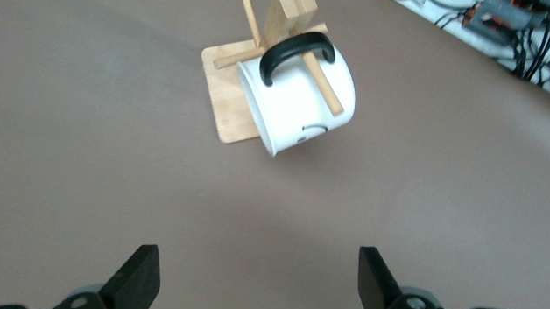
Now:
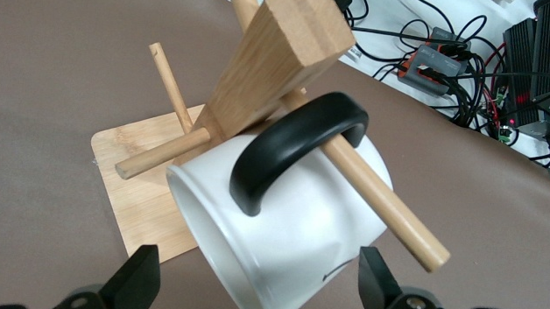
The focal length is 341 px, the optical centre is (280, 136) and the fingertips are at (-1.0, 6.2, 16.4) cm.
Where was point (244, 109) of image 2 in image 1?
[274, 36]
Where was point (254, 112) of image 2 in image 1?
[277, 38]
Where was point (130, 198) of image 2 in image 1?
[223, 95]
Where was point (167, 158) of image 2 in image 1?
[239, 60]
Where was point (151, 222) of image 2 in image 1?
[234, 113]
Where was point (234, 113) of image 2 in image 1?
[271, 38]
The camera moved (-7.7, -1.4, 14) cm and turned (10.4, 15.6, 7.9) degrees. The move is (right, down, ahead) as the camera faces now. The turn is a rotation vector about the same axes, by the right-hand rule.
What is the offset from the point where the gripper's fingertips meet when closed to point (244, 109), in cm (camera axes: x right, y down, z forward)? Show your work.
Match in image 1: (274, 36)
Lens distortion: small
Corrected for the turn = (274, 36) rotated by (-10.4, -15.6, -7.9) degrees = (170, 106)
Disparity in x = 170 - 244 = -74 px
Pixels from centre = 170 - 280 = -110 px
Depth = (focal length * move right - pixels from centre * move ahead) / disparity = (341 * (-7.7) - (-110) * 14) / (-74) = (-2625.7 - (-1540)) / (-74) = -1085.7 / (-74) = 14.7 cm
Right of the camera = (x - centre x) * depth / focal length = (244 - 280) * 14.7 / 341 = -1.6 cm
Down from the camera = (y - centre y) * depth / focal length = (109 - 136) * 14.7 / 341 = -1.2 cm
From the fingertips = (right, down, depth) - fingertips = (-1.6, -1.2, 14.7) - (-1.0, 6.2, 16.4) = (-0.6, -7.4, -1.7) cm
Between the fingers? no
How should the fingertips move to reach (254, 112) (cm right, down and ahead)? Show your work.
Match in image 1: (277, 38)
Lens distortion: small
Corrected for the turn = (277, 38) rotated by (-10.4, -15.6, -7.9) degrees = (174, 108)
Disparity in x = 174 - 254 = -80 px
Pixels from centre = 174 - 280 = -106 px
Depth = (focal length * move right - pixels from centre * move ahead) / disparity = (341 * (-7.7) - (-106) * 14) / (-80) = (-2625.7 - (-1484)) / (-80) = -1141.7 / (-80) = 14.3 cm
Right of the camera = (x - centre x) * depth / focal length = (254 - 280) * 14.3 / 341 = -1.1 cm
Down from the camera = (y - centre y) * depth / focal length = (112 - 136) * 14.3 / 341 = -1.0 cm
From the fingertips = (right, down, depth) - fingertips = (-1.1, -1.0, 14.3) - (-1.0, 6.2, 16.4) = (-0.1, -7.2, -2.1) cm
Between the fingers? no
